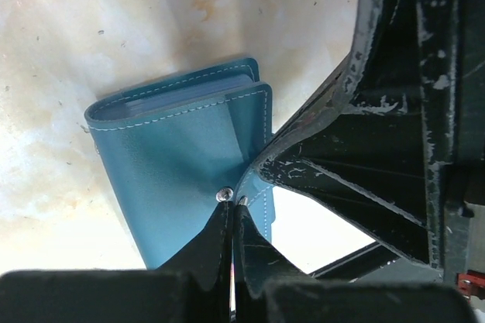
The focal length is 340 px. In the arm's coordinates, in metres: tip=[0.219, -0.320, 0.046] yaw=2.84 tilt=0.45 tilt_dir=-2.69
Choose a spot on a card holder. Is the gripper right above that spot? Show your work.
Card holder: pixel (185, 163)
Spot straight below the gripper: (210, 175)
Offset right in the picture: about -0.019 m
Offset up in the picture: about 0.031 m
Picture right, in the arm's axes = (cos(yaw), sin(yaw)) = (cos(2.84), sin(2.84)) = (-0.955, 0.297)
Picture up, in the arm's axes = (-sin(yaw), cos(yaw)) = (-0.297, -0.955)
Move = offset right * picture right + offset up * picture up = -0.019 * (-0.955, 0.297) + 0.031 * (-0.297, -0.955) = (0.009, -0.035) m
Goal = tip + move = (0.219, -0.320) + (0.009, -0.035) = (0.228, -0.355) m
Distance to move = sqrt(0.009^2 + (-0.035)^2) = 0.036 m
Lined up (within 0.02 m)? 0.036 >= 0.02, so no
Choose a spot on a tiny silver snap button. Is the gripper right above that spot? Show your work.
Tiny silver snap button: pixel (225, 194)
Spot straight below the gripper: (210, 175)
Offset right in the picture: about -0.002 m
Offset up in the picture: about 0.010 m (as if seen from straight overhead; perspective puts the point's pixel below the landing spot)
Picture right, in the arm's axes = (cos(yaw), sin(yaw)) = (cos(2.84), sin(2.84)) = (-0.955, 0.297)
Picture up, in the arm's axes = (-sin(yaw), cos(yaw)) = (-0.297, -0.955)
Move = offset right * picture right + offset up * picture up = -0.002 * (-0.955, 0.297) + 0.010 * (-0.297, -0.955) = (-0.001, -0.010) m
Goal = tip + move = (0.219, -0.320) + (-0.001, -0.010) = (0.218, -0.330) m
Distance to move = sqrt((-0.001)^2 + (-0.010)^2) = 0.010 m
Lined up (within 0.02 m)? 0.010 < 0.02, so yes
